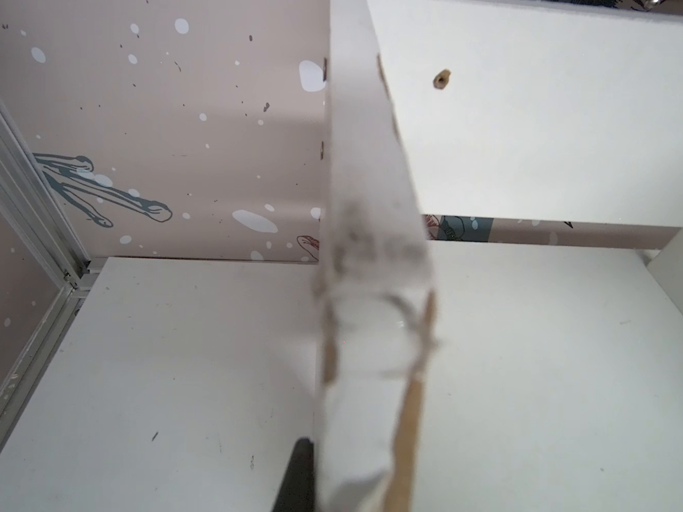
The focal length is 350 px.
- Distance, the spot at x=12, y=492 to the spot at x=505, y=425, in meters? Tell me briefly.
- The estimated distance from the spot at x=505, y=425 to the spot at x=12, y=492 is 0.424 metres.
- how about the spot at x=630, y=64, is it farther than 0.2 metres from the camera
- no
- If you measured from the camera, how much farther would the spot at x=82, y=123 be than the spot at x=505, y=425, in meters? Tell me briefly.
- In this image, the spot at x=82, y=123 is behind the spot at x=505, y=425 by roughly 0.264 metres.
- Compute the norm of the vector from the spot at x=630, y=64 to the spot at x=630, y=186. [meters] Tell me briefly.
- The 3D distance between the spot at x=630, y=64 and the spot at x=630, y=186 comes to 0.057 metres.
